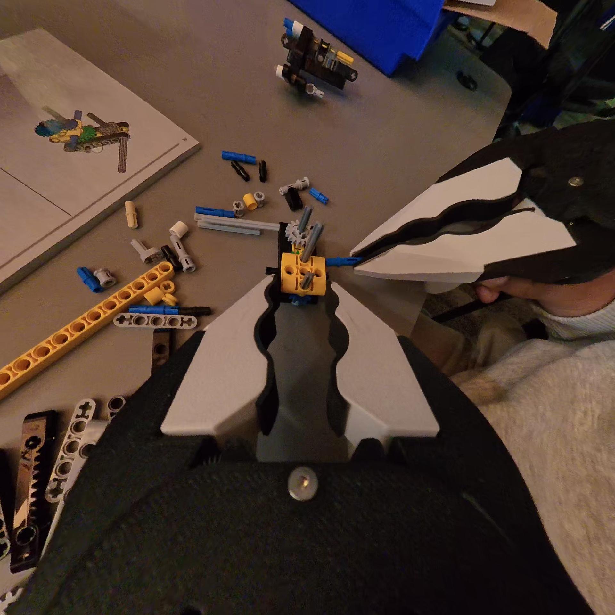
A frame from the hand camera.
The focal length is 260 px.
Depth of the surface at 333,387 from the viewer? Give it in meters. 0.080 m.
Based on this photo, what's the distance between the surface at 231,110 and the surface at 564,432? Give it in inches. 12.0 in.
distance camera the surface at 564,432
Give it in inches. 5.3 in.
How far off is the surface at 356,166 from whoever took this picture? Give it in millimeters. 226 mm.
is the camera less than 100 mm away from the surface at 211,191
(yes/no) No.
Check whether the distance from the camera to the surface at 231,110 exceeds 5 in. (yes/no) Yes.
